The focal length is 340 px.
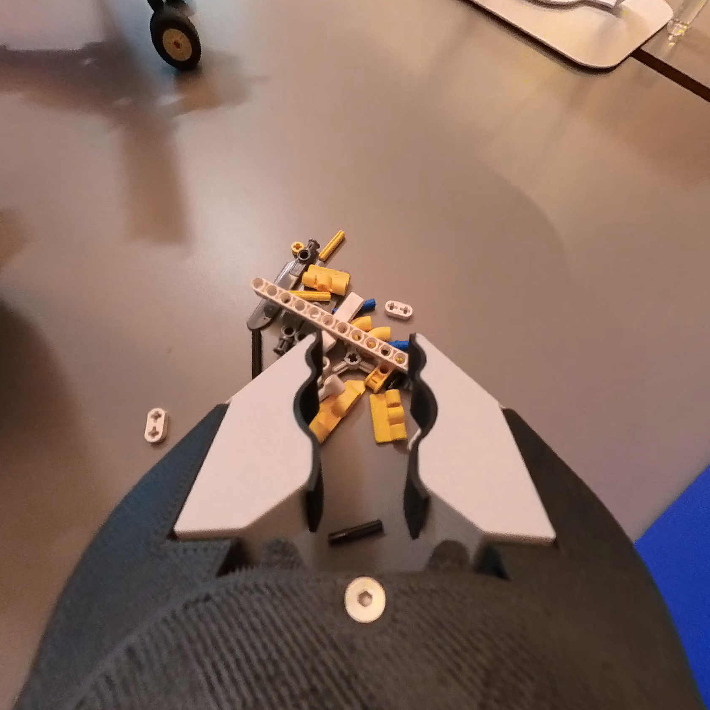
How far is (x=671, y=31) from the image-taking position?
0.319 meters

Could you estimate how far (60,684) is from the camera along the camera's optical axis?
1.77 inches

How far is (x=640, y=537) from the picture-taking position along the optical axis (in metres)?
0.148

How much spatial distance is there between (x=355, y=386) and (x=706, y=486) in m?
0.170

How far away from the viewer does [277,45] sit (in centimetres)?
27.8

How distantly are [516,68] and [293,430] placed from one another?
36.0cm

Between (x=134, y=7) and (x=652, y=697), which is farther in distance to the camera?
(x=134, y=7)

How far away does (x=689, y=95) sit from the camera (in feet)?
0.938

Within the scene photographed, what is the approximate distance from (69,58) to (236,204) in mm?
181

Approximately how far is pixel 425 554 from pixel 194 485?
0.115 metres

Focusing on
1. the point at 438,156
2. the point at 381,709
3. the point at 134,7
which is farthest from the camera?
the point at 134,7

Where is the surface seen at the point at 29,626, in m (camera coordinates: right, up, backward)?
(-0.123, -0.103, -0.129)

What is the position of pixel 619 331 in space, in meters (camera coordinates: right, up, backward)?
(0.156, 0.013, -0.193)

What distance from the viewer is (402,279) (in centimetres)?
20.0

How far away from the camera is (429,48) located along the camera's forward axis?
0.951 ft

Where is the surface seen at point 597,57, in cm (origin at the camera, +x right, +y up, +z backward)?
(20.9, 25.5, -29.2)

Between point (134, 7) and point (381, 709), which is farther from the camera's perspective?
point (134, 7)

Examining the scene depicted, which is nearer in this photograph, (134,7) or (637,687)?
(637,687)

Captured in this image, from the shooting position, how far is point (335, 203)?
0.720 ft

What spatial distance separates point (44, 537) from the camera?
0.141 meters

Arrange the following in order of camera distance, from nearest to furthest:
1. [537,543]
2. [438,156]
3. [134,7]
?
[537,543]
[438,156]
[134,7]

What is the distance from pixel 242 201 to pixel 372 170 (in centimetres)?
8.8
